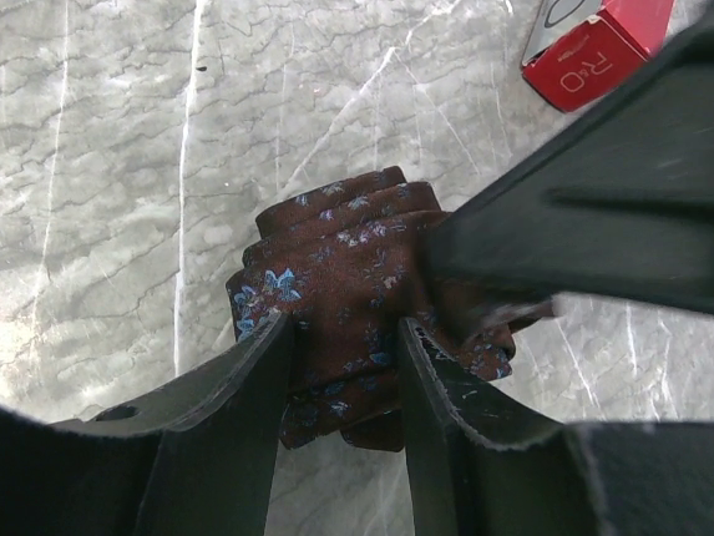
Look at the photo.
Find the depth of the red box near (601, 24). [cm]
=> 20.9 cm
What is the true 3D distance from the spot at (315, 207) to the red box near (601, 24), in cm?
=> 15.5 cm
Quick check: how far is the spot at (247, 274) from the spot at (94, 52), in cm?
=> 9.6 cm
Please verify whether the lens is less than 30 cm from the spot at (16, 253).
=> yes
From the camera's point of view, is the spot at (543, 160) or the spot at (379, 519) farther away?
=> the spot at (379, 519)
In this picture, how far from the camera is the spot at (16, 387), in cm?
=> 14.2 cm
